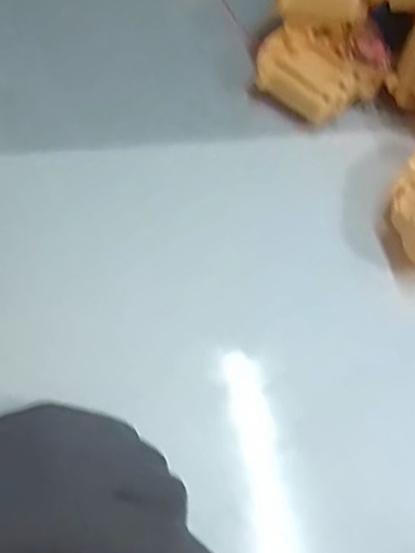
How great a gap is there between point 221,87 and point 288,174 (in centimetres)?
10.0

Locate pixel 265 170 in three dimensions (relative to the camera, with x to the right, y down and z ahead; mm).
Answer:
(38, -69, 370)

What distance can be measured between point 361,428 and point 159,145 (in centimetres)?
22.3

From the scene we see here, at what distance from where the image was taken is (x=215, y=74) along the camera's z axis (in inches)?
16.78

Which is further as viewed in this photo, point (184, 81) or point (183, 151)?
point (184, 81)

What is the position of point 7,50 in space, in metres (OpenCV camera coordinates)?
(-0.150, -0.168, 0.429)

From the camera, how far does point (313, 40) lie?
39.1 centimetres

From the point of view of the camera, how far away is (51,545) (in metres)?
0.18

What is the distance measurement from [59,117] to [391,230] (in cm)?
22.4

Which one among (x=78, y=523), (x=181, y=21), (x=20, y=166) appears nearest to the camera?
(x=78, y=523)

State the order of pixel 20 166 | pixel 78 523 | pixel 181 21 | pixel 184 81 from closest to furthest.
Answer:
pixel 78 523
pixel 20 166
pixel 184 81
pixel 181 21

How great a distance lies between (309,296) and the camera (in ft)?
1.20

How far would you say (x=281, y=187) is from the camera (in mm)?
366

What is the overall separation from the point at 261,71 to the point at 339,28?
6.2 centimetres

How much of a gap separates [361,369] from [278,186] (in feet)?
0.42

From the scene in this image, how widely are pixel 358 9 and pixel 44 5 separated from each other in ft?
0.79

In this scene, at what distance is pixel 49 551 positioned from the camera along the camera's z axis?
0.18 meters

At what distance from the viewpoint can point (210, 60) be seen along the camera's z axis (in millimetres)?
434

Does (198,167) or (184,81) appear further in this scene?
(184,81)

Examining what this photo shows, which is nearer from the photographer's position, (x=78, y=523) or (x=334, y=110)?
(x=78, y=523)

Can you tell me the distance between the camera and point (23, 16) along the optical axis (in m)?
0.45

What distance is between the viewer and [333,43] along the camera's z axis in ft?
1.32

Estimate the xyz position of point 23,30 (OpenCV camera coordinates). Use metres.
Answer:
(-0.140, -0.187, 0.439)
